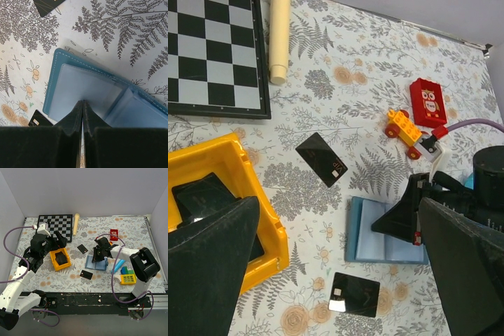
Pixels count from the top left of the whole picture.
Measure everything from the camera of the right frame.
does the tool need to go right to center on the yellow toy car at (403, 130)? Yes.
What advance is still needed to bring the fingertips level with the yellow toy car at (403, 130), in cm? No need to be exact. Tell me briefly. Approx. 32 cm.
